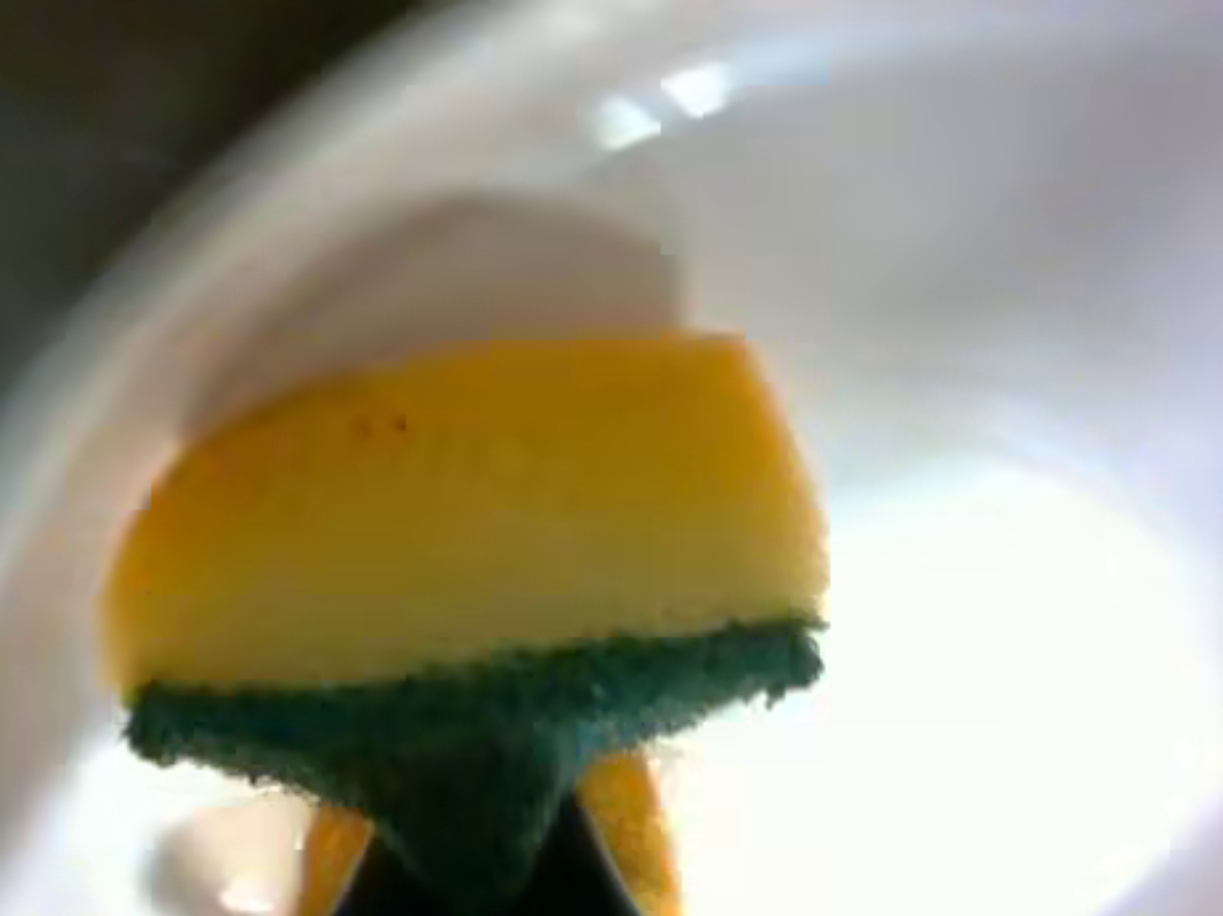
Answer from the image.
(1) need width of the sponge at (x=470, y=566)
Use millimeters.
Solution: 40 mm
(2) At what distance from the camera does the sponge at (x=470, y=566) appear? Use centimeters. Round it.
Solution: 7 cm
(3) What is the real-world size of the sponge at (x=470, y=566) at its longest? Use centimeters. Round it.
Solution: 6 cm
